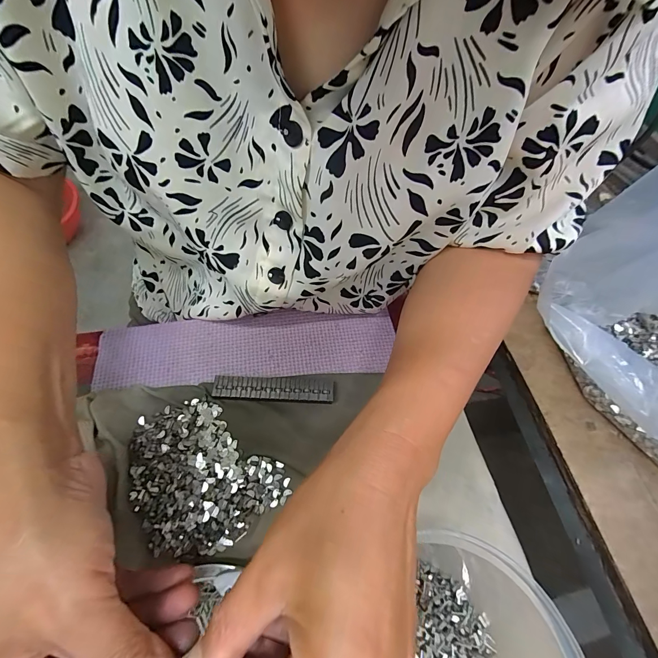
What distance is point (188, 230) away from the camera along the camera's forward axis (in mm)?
223

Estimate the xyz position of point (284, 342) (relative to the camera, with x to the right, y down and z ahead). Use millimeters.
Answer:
(-42, 13, 307)

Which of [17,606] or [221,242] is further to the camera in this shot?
[221,242]

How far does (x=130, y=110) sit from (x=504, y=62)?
18.8cm

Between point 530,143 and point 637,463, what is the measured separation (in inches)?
9.88

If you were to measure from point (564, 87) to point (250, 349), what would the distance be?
0.267 m

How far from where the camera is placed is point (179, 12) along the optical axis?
0.151 metres

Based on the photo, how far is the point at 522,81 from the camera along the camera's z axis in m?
0.145

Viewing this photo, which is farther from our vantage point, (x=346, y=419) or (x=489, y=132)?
(x=346, y=419)

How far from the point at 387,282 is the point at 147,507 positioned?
0.239 m

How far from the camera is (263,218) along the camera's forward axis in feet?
0.711

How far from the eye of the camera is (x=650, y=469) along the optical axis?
0.247 metres

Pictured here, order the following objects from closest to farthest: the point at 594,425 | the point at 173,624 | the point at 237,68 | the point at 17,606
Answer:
the point at 17,606
the point at 173,624
the point at 237,68
the point at 594,425

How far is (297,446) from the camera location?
260 millimetres

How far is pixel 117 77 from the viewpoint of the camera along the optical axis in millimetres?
171

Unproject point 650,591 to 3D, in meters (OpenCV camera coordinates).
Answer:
(0.207, 0.169, 0.212)

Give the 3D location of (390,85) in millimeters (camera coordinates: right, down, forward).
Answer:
(27, -107, 144)

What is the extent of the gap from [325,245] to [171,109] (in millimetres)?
107

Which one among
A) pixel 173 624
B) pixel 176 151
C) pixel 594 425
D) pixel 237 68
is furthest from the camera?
pixel 594 425

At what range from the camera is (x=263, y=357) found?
0.299 metres

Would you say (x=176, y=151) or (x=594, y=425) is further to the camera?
(x=594, y=425)

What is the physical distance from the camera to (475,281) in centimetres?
20.8

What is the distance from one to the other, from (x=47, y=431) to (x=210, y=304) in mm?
160
